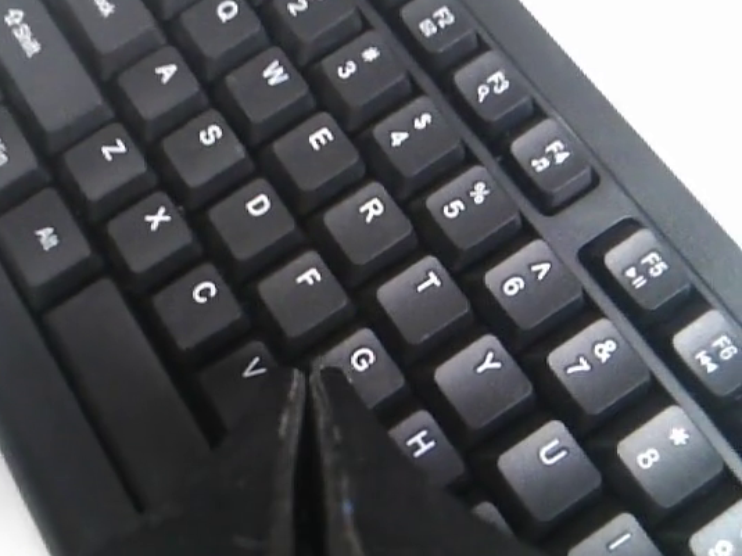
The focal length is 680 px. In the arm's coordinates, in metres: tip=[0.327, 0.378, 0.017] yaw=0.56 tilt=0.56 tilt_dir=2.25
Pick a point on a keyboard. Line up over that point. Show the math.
Keyboard: pixel (258, 207)
Going straight down, the gripper lands at: (307, 449)
Offset right in the image ≈ -0.011 m
Offset up in the image ≈ 0.048 m
Image right, in the arm's axes = (cos(yaw), sin(yaw)) = (cos(0.56), sin(0.56)) = (0.847, 0.531)
Image up, in the arm's axes = (-sin(yaw), cos(yaw)) = (-0.531, 0.847)
Move = offset right · image right + offset up · image up = -0.011 · (0.847, 0.531) + 0.048 · (-0.531, 0.847) = (-0.035, 0.035) m
Target = tip + move = (0.327, 0.378) + (-0.035, 0.035) = (0.292, 0.413) m
Length of the move = √((-0.035)² + 0.035²) = 0.049 m
Lined up before the move (within 0.02 m)? 0.049 ≥ 0.02, so no
